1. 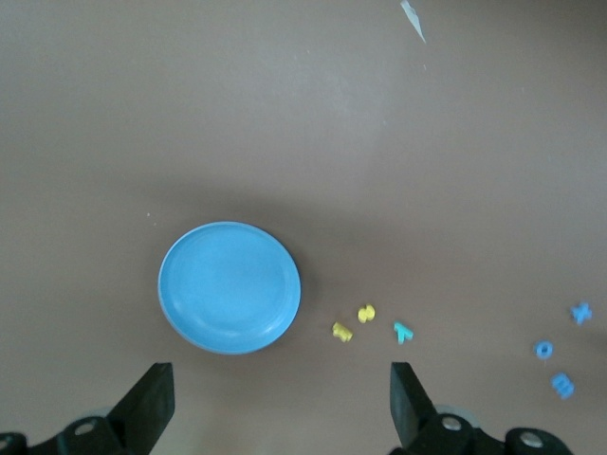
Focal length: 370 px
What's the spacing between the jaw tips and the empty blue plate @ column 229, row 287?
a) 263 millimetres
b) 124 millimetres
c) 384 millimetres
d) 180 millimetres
c

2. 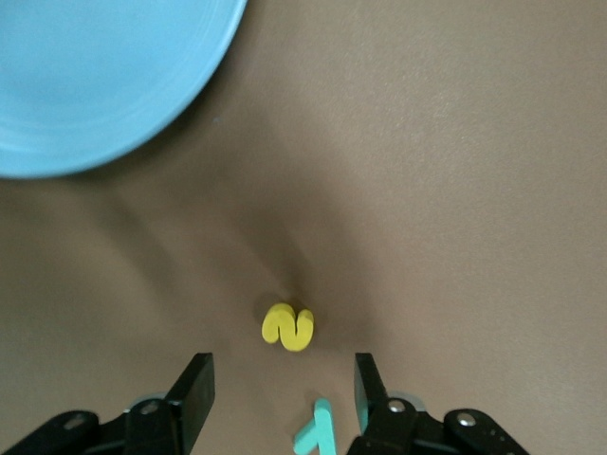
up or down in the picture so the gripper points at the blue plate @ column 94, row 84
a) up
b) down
a

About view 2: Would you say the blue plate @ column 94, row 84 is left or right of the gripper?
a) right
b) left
b

